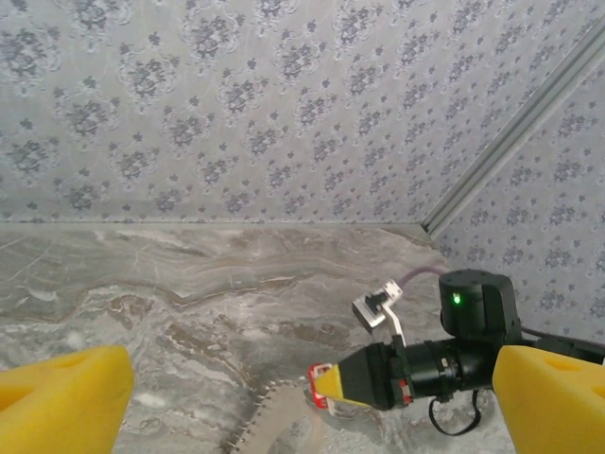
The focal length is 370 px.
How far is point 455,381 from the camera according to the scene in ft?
1.26

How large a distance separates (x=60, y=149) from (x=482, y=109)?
0.71 m

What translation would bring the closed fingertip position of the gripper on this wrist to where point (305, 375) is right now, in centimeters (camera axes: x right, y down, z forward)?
(-0.3, 16.8, 41.5)

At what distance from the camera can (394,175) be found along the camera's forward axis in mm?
766

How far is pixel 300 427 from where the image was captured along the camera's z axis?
17.96 inches

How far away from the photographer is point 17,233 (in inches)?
18.68

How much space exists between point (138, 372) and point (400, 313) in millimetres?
442

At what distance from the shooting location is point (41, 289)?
439 mm

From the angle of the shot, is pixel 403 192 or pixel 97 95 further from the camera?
pixel 403 192

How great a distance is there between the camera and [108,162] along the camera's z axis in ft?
1.61

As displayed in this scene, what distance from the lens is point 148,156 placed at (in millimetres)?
507

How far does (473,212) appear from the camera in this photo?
887mm

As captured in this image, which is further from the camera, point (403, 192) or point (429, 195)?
point (429, 195)

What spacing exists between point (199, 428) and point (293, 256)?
1.044 ft

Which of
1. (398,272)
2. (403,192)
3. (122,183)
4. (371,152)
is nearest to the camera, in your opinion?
(122,183)

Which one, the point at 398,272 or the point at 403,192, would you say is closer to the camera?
the point at 398,272

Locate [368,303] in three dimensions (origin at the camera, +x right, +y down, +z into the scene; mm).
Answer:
(72, 88, 435)

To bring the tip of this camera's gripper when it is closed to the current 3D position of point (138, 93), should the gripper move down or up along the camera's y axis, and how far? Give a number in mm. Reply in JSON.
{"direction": "up", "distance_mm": 195}

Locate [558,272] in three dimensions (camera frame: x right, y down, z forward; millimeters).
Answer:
(504, 91, 736)

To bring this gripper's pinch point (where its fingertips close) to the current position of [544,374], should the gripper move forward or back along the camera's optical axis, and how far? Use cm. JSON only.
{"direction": "back", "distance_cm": 1.8}

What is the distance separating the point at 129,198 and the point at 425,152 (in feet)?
1.81

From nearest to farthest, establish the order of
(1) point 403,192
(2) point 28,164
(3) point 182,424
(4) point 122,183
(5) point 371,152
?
(3) point 182,424 < (2) point 28,164 < (4) point 122,183 < (5) point 371,152 < (1) point 403,192

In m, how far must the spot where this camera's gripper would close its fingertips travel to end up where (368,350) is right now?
0.34

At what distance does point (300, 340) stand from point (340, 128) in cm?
34.0

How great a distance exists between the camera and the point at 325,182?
27.40 inches

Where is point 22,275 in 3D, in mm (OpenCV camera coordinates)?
(-343, 58, 441)

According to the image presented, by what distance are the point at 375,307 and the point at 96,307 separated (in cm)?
33.9
